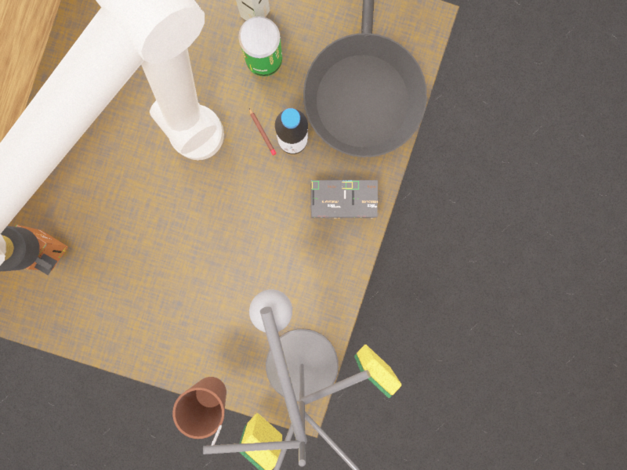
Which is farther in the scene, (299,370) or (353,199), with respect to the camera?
(299,370)

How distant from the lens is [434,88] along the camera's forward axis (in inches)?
66.18

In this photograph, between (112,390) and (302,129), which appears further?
(112,390)

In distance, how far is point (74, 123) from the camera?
0.526 metres

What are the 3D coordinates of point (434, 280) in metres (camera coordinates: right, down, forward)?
(0.433, 0.164, 1.685)

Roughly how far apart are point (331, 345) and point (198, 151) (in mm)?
462

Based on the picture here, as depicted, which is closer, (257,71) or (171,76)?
(171,76)

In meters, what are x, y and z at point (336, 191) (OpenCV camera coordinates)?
(0.043, -0.081, 0.878)

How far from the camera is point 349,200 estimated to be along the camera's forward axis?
2.882 ft

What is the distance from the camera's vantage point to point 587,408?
5.582 ft

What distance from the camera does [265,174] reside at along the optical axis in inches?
37.45

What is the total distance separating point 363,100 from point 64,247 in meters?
0.650

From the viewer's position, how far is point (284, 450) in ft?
2.324

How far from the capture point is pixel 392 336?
1683mm

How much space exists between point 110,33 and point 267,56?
40.8 cm

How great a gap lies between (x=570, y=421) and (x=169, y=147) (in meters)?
1.664

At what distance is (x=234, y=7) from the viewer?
948mm
